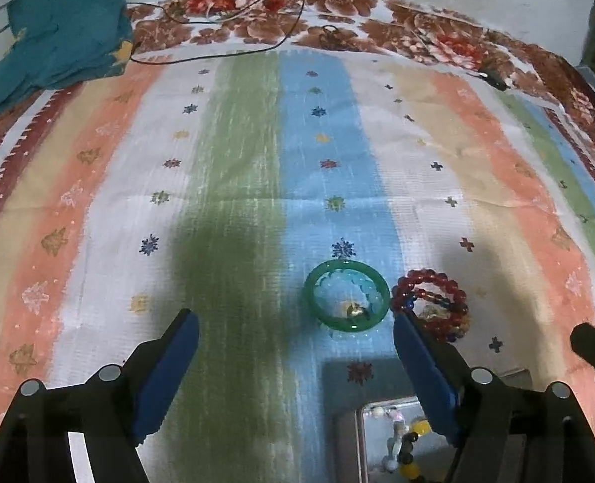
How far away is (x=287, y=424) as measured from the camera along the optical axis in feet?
0.64

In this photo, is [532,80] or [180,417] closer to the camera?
[180,417]

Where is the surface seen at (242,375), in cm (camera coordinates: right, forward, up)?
(-4.2, 21.4, -10.2)

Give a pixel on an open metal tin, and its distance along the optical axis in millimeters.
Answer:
(347,454), 161 millimeters

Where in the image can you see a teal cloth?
(60, 31)

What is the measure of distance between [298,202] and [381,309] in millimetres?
138

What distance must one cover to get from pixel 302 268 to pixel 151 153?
0.773 ft

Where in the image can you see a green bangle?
(309, 298)

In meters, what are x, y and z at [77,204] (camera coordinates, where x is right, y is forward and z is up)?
(-0.255, 0.287, 0.042)

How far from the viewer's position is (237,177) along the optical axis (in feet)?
1.08

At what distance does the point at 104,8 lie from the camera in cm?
48.2

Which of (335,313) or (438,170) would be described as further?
(438,170)

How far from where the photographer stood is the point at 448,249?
295 mm

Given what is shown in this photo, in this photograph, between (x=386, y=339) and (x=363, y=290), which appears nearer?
(x=386, y=339)

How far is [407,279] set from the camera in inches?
10.78

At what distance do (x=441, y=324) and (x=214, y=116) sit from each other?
0.37 m

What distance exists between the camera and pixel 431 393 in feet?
0.24

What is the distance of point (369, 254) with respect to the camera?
287 mm

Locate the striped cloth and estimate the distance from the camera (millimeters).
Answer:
(240, 206), 307 millimeters

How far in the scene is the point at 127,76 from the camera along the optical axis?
1.482 ft

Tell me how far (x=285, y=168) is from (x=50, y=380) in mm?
330
